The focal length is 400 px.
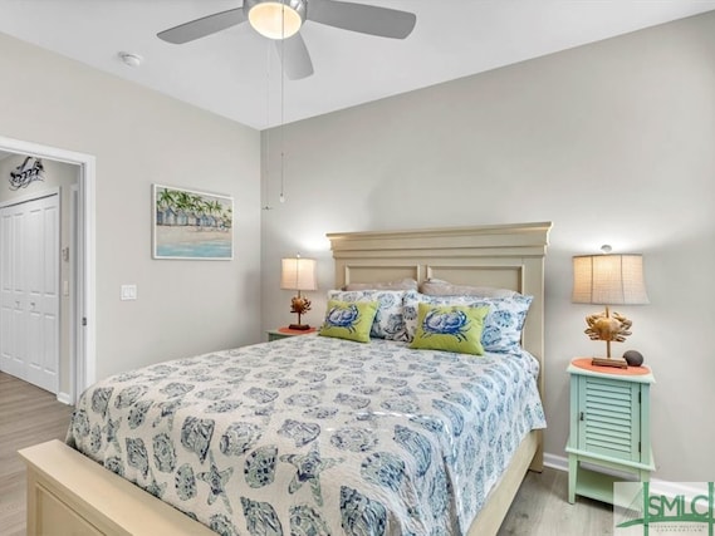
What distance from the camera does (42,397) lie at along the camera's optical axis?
3951 millimetres

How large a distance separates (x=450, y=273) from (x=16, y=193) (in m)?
4.99

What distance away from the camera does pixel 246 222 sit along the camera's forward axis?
4.21 m

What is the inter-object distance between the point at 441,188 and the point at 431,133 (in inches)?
18.3

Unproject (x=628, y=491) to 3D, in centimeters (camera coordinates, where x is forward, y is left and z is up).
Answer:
(242, -157, -130)

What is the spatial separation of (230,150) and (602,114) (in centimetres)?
317

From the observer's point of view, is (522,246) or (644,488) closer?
(644,488)

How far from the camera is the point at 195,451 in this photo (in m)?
1.33

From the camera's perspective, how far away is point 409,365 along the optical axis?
2127mm

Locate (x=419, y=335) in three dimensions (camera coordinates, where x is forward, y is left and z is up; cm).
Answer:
(255, -38, -42)

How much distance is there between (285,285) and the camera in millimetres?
3738

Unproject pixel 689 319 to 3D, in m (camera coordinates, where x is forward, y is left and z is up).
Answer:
(2.42, -1.91, -0.30)

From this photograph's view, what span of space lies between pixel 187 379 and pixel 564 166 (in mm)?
2652

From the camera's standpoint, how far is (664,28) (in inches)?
99.0

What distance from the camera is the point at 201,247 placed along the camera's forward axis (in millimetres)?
3742

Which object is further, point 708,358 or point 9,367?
point 9,367

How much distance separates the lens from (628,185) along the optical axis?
2587 millimetres

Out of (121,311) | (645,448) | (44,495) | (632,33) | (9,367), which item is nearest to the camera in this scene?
(44,495)

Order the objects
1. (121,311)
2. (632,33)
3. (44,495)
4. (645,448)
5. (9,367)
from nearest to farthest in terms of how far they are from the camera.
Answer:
(44,495) → (645,448) → (632,33) → (121,311) → (9,367)

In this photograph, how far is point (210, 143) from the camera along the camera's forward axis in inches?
151

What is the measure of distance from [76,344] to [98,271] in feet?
3.76

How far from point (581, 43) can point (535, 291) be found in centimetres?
165

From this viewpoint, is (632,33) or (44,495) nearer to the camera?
(44,495)
